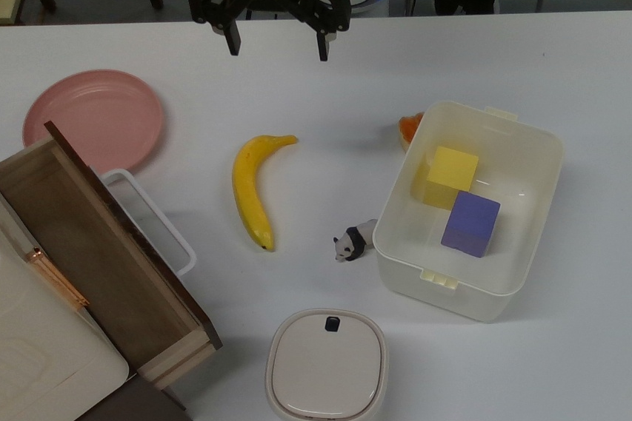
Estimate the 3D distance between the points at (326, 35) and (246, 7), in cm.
8.0
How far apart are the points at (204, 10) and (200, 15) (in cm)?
0.8
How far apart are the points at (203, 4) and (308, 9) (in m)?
0.10
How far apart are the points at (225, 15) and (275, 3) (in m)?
0.06
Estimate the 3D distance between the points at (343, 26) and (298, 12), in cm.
4.5
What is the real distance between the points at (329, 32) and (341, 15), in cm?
3.3
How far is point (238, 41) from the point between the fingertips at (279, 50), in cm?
4.3
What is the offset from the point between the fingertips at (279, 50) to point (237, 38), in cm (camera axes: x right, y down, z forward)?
-4.3, -1.2, -0.3
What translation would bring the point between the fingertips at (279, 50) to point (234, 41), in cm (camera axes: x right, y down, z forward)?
-4.3, -0.5, -1.4
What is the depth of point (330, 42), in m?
0.66
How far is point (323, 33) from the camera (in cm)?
64.2
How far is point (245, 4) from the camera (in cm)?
60.9
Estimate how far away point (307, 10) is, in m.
0.62
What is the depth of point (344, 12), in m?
0.64
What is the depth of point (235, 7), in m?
0.61
